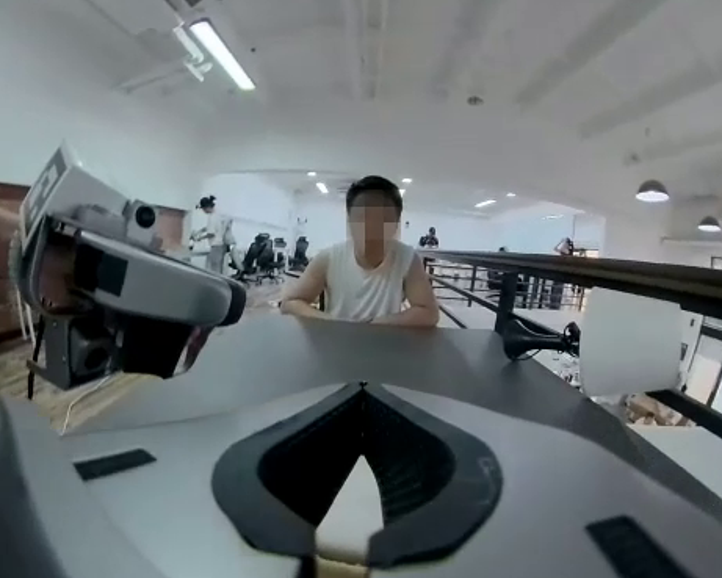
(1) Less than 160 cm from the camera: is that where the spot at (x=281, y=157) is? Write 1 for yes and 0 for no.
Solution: 0
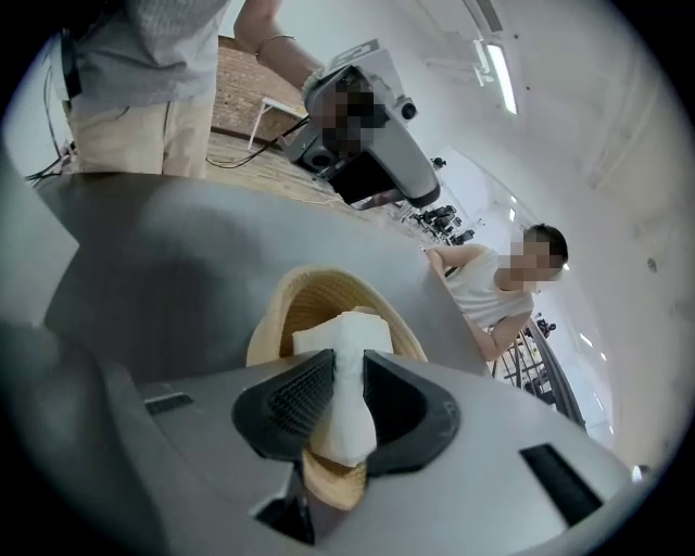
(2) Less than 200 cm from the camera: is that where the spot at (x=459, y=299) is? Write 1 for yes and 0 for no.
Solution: 1
